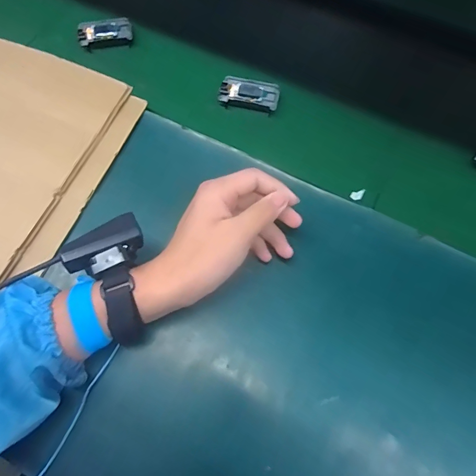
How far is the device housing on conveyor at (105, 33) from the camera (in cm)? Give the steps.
Edges: (77, 36), (133, 30)
Real span ~ 7.6 cm
Span in the image = sqrt((133 - 77)**2 + (36 - 30)**2) = 56 px
Focal length ~ 380 px
Depth = focal length * real span / span in the image = 380 * 7.6 / 56 = 51.6 cm
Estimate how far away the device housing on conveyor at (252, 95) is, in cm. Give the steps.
Edges: (218, 90), (279, 99)
Real span ~ 7.5 cm
Span in the image = sqrt((279 - 218)**2 + (99 - 90)**2) = 62 px
Depth = focal length * real span / span in the image = 380 * 7.5 / 62 = 46.0 cm
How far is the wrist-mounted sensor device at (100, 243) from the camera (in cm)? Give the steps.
Edges: (64, 267), (140, 229)
Real span ~ 7.5 cm
Span in the image = sqrt((140 - 64)**2 + (267 - 229)**2) = 85 px
Depth = focal length * real span / span in the image = 380 * 7.5 / 85 = 33.5 cm
